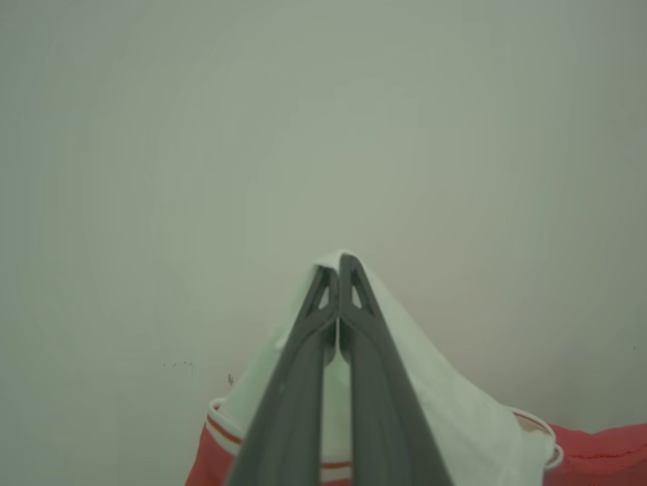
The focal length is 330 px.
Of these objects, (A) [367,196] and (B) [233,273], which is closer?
(B) [233,273]

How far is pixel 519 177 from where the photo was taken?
0.42 m

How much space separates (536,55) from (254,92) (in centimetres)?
35.0

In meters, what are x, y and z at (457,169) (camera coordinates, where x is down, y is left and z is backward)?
(-0.093, -0.168, -0.405)

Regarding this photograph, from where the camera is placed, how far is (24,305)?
0.697ft

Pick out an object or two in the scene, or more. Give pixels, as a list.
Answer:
- garment (461, 412)
- red-and-white striped band (222, 429)

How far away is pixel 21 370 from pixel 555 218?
58.3cm

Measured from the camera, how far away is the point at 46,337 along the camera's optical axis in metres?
0.22

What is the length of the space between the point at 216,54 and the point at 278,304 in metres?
0.25

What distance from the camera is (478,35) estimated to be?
0.38m

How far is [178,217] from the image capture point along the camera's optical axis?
23.6 cm

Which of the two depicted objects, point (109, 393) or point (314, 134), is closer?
point (109, 393)

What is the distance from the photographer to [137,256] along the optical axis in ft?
0.76

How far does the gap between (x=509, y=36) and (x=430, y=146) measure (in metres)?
0.16

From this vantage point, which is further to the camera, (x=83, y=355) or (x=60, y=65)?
(x=60, y=65)

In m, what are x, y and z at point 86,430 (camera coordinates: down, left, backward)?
(0.132, 0.167, -0.233)

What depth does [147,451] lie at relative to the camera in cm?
24.8

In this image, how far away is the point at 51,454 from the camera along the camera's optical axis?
0.747 feet
